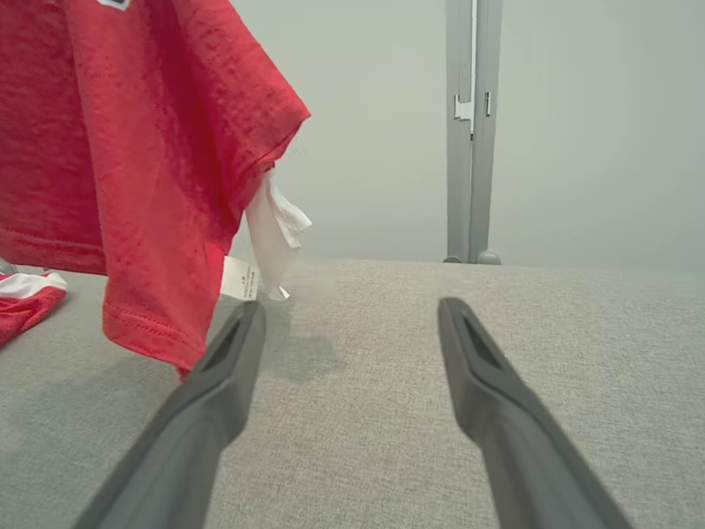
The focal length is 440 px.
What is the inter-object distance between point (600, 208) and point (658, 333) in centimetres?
41.7

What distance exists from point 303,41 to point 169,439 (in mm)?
741

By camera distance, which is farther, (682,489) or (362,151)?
(362,151)

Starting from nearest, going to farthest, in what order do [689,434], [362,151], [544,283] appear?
[689,434], [544,283], [362,151]

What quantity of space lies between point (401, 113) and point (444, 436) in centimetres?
56.7

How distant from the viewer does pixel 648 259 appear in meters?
0.694

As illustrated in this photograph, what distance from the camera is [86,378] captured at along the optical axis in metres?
0.339

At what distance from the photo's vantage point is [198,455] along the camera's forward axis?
70 millimetres

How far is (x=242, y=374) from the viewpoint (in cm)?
8.8

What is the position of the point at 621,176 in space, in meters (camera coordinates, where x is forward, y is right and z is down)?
(0.657, 0.396, -0.129)

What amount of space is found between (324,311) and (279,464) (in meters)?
0.163

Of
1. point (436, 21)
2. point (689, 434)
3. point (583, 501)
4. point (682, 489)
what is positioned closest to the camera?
point (583, 501)

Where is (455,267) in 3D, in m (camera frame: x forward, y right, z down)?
(0.465, 0.109, 0.004)

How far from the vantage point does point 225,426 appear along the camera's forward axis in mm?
82

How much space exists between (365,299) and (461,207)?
0.402 meters

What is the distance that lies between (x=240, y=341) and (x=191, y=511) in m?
0.036

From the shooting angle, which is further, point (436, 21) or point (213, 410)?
point (436, 21)

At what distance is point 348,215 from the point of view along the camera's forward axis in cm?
81.1

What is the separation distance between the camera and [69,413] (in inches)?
11.95

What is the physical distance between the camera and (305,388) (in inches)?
11.85

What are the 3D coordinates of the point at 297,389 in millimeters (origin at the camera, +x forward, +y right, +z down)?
(300, -38, 88)

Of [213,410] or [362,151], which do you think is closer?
[213,410]

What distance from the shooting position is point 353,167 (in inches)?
30.25
